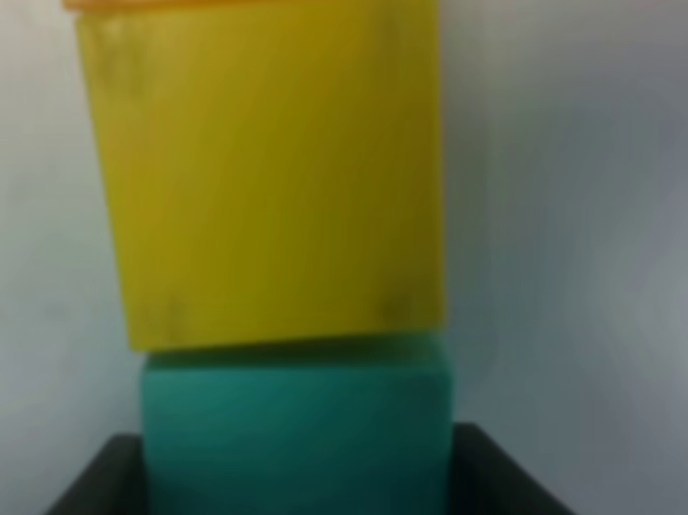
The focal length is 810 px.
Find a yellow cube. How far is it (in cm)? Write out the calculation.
Location: (270, 126)
Opposite edges: (255, 2), (281, 338)
Apparent size = sqrt((281 - 255)^2 + (338 - 2)^2) = 337 px
True size ≈ 4.2 cm
Distance from the camera = focal length * true size / apparent size = 810 * 4.2 / 337 = 10.1 cm
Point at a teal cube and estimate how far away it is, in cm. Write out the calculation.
Location: (297, 459)
Opposite edges: (146, 465), (448, 465)
Apparent size = 448 - 146 = 302 px
True size ≈ 4.3 cm
Distance from the camera = focal length * true size / apparent size = 810 * 4.3 / 302 = 11.5 cm
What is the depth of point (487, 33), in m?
0.13
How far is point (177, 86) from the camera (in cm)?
10.0
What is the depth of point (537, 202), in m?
0.14
